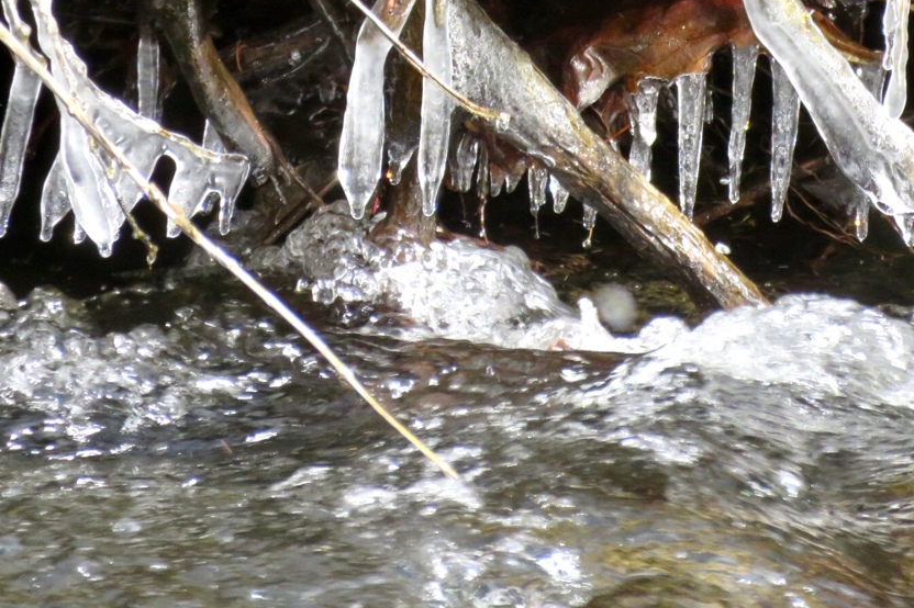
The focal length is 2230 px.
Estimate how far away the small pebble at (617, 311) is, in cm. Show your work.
Edge pixels: (614, 283), (614, 333)
Real size ≈ 16.7 cm
Size in pixels = 333 - 283 = 50 px
Distance = focal length × real size / size in pixels = 2230 × 16.7 / 50 = 744.8 cm
